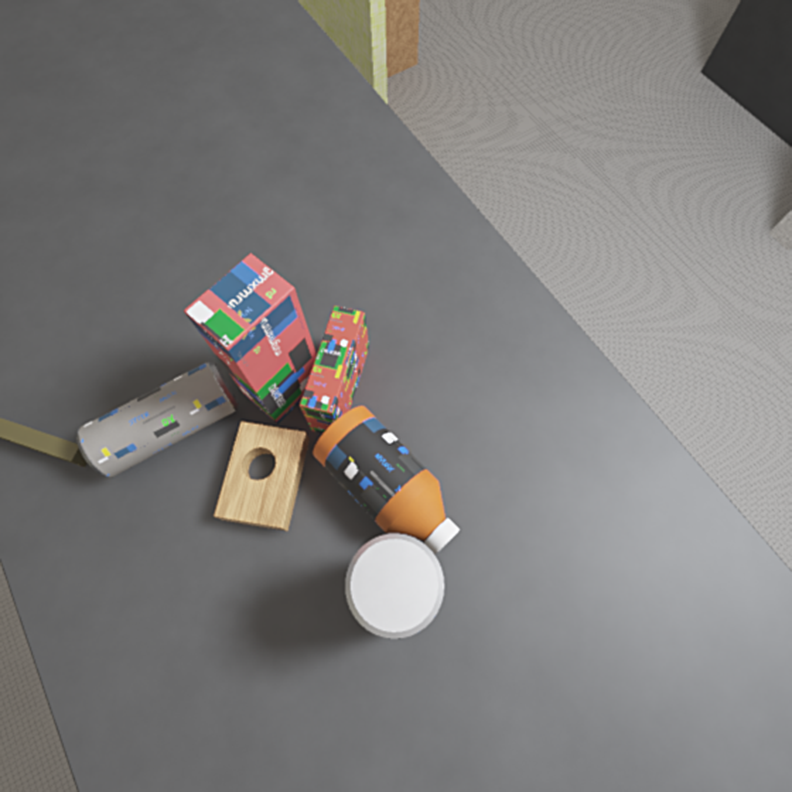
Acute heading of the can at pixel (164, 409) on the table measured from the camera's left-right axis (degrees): 31 degrees
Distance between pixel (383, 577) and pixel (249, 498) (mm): 174 mm
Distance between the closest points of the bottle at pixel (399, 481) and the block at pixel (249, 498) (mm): 15 mm
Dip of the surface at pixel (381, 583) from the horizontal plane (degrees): 0 degrees
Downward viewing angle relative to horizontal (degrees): 68 degrees
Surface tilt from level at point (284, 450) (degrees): 0 degrees
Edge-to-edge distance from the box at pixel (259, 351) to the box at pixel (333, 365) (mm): 5 mm
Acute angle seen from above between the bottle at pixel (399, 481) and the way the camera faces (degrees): 43 degrees
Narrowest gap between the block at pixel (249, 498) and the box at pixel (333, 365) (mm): 8 mm
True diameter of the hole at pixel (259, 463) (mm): 31 mm
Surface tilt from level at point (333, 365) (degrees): 0 degrees
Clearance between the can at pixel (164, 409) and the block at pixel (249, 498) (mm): 14 mm
